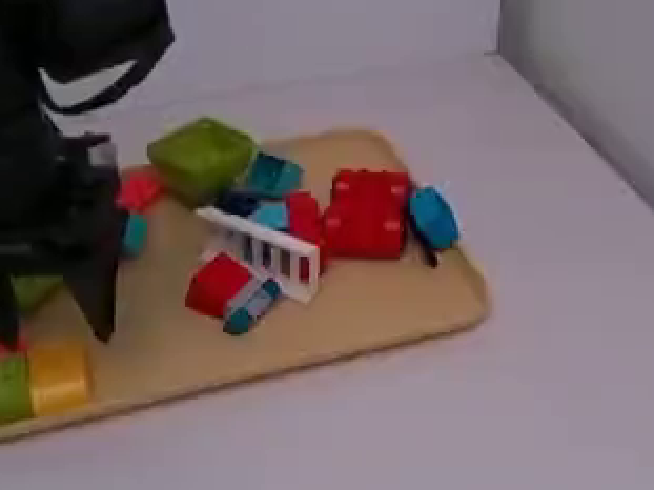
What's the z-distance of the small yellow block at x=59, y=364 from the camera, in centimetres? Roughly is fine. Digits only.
50
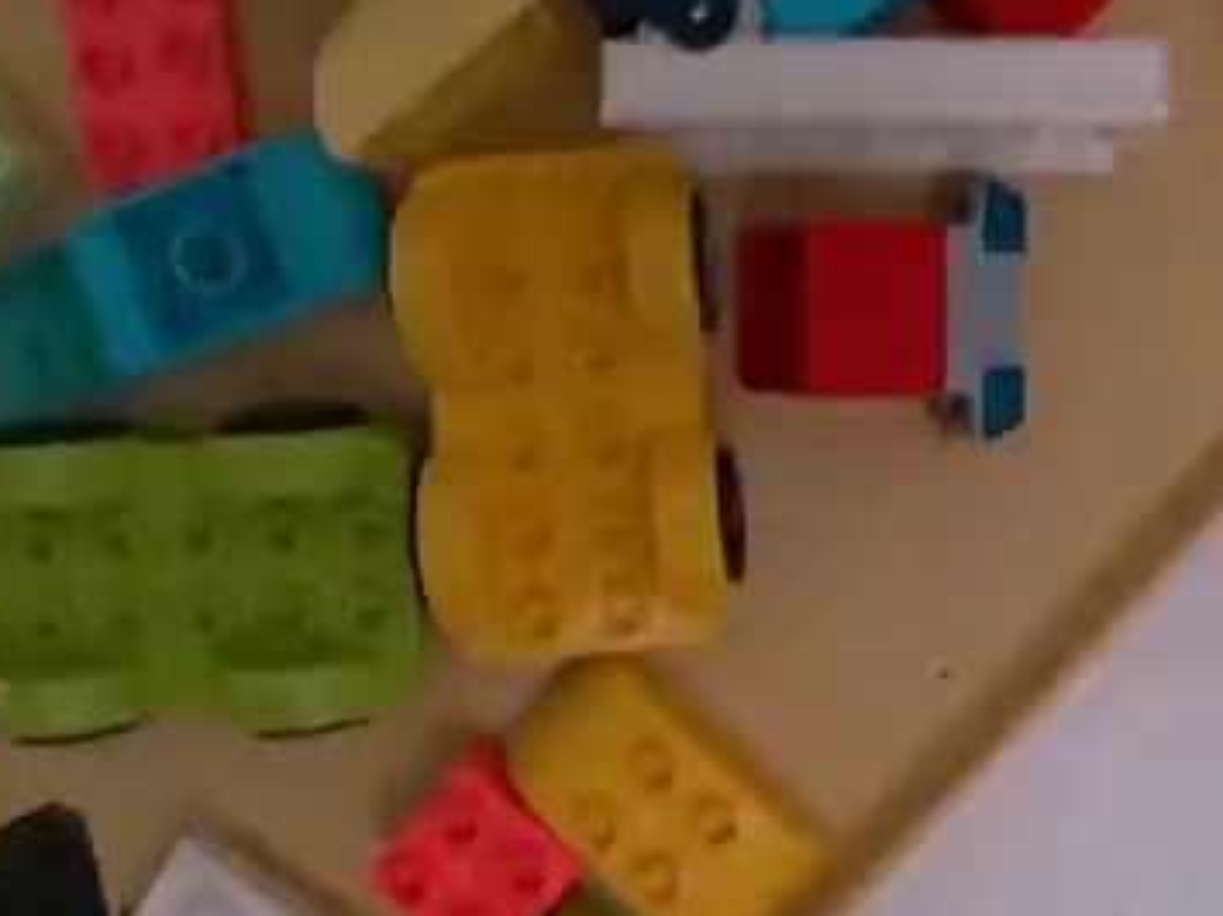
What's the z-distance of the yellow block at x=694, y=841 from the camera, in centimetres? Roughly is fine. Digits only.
26
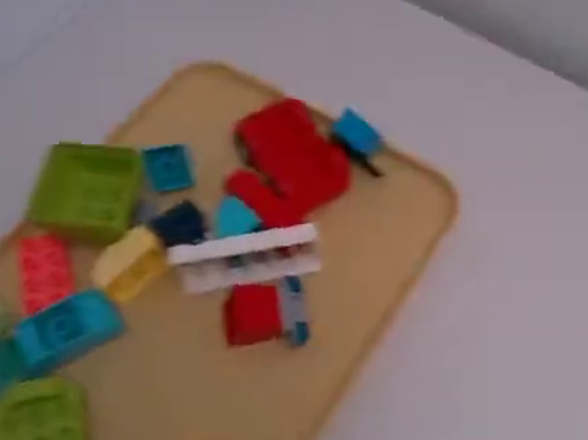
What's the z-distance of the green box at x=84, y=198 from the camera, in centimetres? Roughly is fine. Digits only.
37
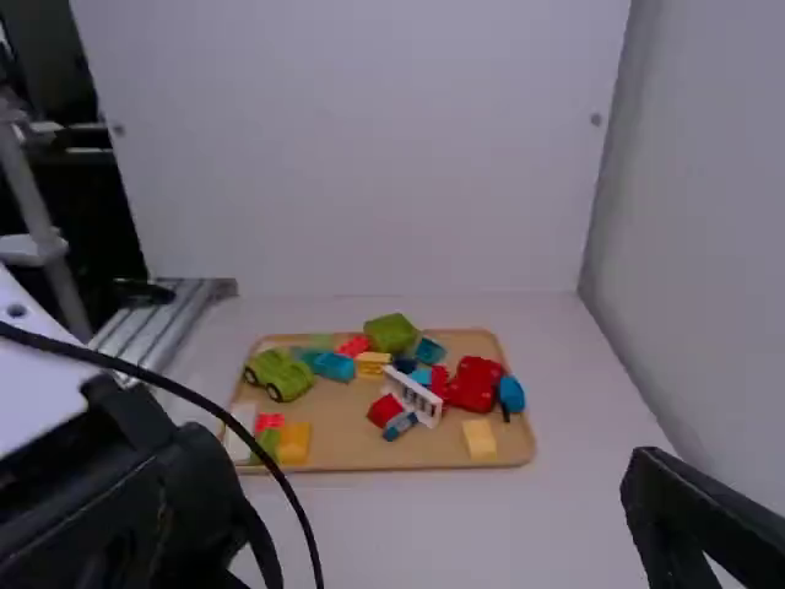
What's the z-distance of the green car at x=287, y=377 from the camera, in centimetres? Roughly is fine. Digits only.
65
